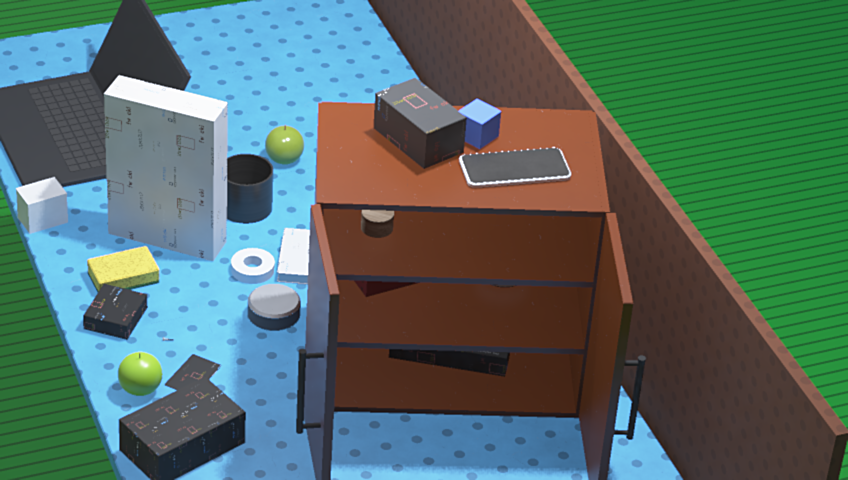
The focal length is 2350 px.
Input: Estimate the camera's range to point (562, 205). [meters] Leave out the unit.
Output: 3.39
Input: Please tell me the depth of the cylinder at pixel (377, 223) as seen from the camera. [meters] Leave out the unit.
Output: 3.50
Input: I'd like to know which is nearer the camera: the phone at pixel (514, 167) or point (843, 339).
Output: phone at pixel (514, 167)
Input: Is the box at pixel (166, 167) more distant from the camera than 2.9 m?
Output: yes
